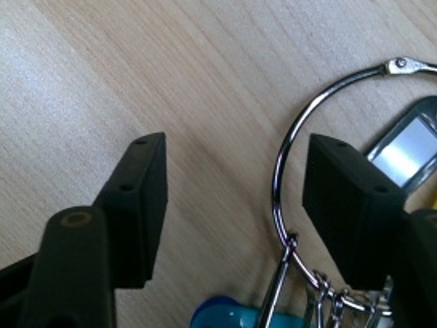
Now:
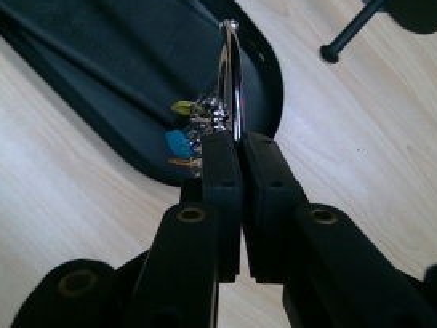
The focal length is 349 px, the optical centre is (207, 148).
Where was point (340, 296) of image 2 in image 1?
on the gripper
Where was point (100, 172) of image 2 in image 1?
out of view
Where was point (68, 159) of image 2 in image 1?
out of view
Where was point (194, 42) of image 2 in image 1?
out of view
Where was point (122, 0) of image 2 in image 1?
out of view
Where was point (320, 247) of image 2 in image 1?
on the gripper
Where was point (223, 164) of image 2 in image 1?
on the gripper
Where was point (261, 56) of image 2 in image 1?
out of view
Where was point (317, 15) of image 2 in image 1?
out of view
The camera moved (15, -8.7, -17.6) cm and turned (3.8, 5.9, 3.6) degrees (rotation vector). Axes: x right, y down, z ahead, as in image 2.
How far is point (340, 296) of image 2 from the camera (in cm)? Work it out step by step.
In image 1: it moves with the camera, so can't triangulate
Depth by eye ≈ 5.3 cm
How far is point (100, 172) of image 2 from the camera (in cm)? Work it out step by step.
In image 1: out of view, so can't triangulate
Depth by eye ≈ 30.3 cm
